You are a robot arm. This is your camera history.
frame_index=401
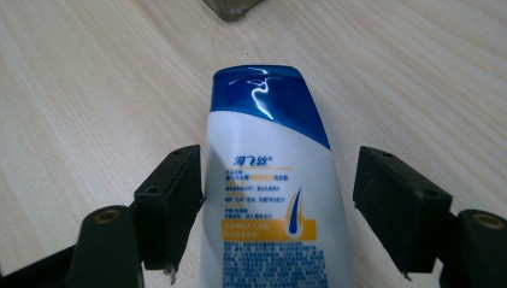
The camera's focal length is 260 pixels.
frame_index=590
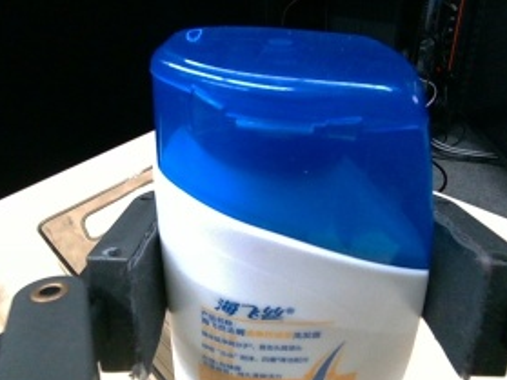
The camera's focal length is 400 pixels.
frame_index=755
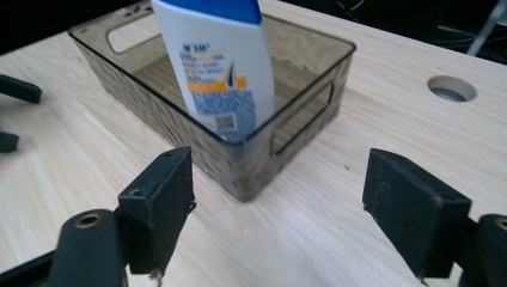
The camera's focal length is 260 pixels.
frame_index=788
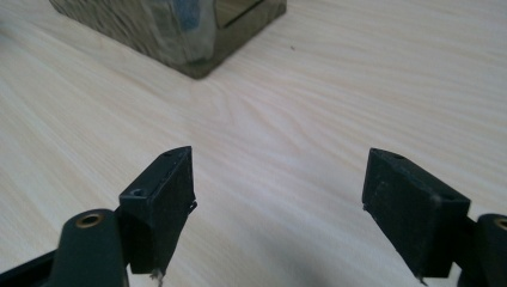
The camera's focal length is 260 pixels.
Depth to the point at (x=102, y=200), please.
17.0 cm.
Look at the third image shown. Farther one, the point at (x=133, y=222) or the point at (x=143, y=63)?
The point at (x=143, y=63).
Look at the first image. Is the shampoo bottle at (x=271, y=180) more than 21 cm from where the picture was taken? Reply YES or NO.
NO.
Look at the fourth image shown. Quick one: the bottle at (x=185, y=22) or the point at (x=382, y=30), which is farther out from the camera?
The point at (x=382, y=30).
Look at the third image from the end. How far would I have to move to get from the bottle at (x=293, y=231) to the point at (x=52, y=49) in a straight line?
88.2 cm.
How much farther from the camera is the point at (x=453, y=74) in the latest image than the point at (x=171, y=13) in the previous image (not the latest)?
9.0 cm.
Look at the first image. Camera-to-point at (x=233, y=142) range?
10.2 cm.
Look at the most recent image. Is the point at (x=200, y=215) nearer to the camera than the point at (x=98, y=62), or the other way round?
The point at (x=200, y=215).
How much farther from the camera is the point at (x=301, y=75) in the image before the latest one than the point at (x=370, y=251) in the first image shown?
16.8 cm.
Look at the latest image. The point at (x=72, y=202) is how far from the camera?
17.1 cm.
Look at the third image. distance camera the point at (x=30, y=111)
31.8 cm.
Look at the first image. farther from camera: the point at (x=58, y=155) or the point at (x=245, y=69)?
The point at (x=58, y=155).
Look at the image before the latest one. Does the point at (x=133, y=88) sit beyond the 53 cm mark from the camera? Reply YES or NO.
NO.
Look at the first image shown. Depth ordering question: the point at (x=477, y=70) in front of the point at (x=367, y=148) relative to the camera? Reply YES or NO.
NO.
